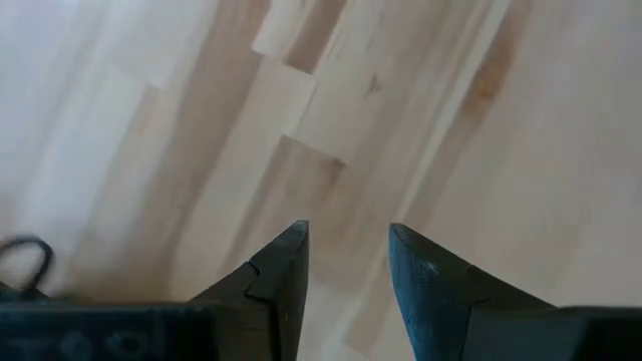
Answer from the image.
> How far does point (211, 75) lie from the point of view of this shot? No need to be exact.
The distance between the camera and point (211, 75) comes out to 0.21 meters.
> Point (211, 75) from point (325, 303), distance? No need to be exact.
The 3D distance between point (211, 75) and point (325, 303) comes to 0.16 meters.
> Please compute the straight-line distance between point (466, 18) and point (254, 140). No need to be exact.
A straight line from point (466, 18) to point (254, 140) would be 0.14 meters long.
